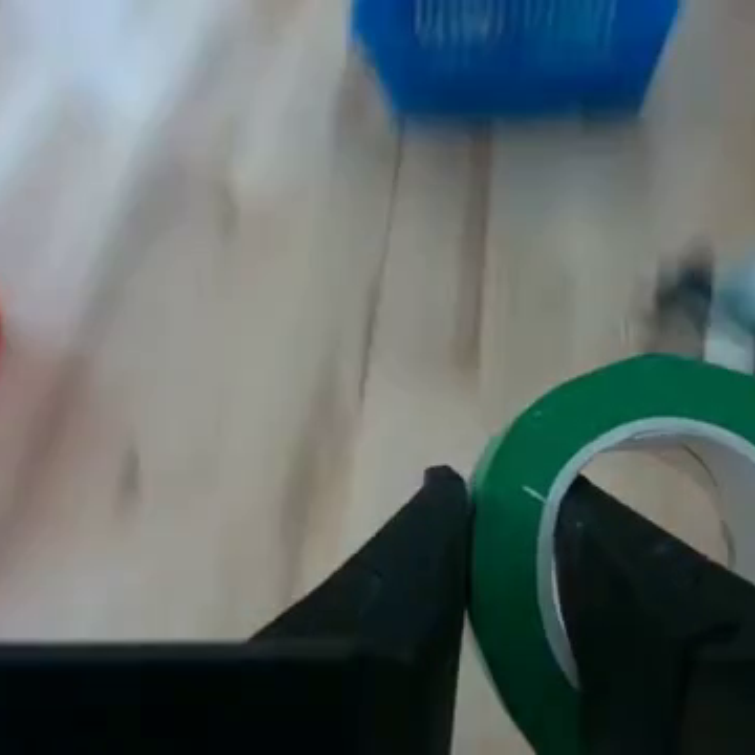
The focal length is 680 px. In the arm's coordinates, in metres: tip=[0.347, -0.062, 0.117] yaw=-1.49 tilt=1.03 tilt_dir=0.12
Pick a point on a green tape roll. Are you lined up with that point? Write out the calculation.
Green tape roll: at (659, 399)
Spot straight below the gripper: (511, 501)
Gap right in the picture ≈ 0.023 m
Gap up in the picture ≈ 0.008 m
Picture right, in the arm's axes = (cos(yaw), sin(yaw)) = (cos(-1.49), sin(-1.49)) = (0.081, -0.997)
Picture up, in the arm's axes = (-sin(yaw), cos(yaw)) = (0.997, 0.081)
Move = gap right · picture right + gap up · picture up = 0.023 · (0.081, -0.997) + 0.008 · (0.997, 0.081) = (0.010, -0.022) m
Target = tip + move = (0.347, -0.062) + (0.010, -0.022) = (0.357, -0.084) m
Length of the move = √(0.010² + (-0.022)²) = 0.024 m
Lined up (within 0.02 m)? 0.024 ≥ 0.02, so no
